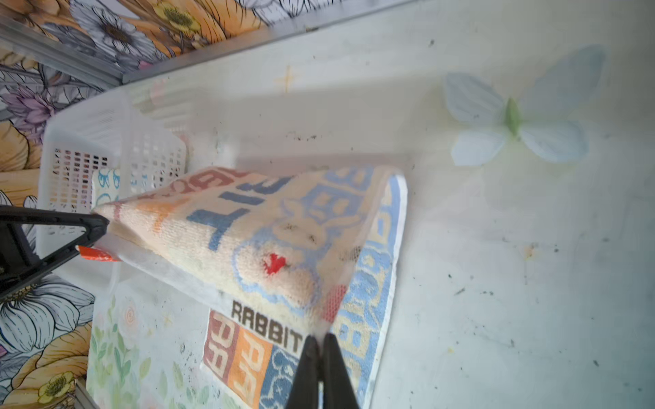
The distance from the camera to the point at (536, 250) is 181 mm.
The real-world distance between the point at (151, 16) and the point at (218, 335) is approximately 486 mm.
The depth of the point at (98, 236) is 203 mm.
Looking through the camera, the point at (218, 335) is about 345 mm away.
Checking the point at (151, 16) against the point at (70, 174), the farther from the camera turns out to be the point at (70, 174).
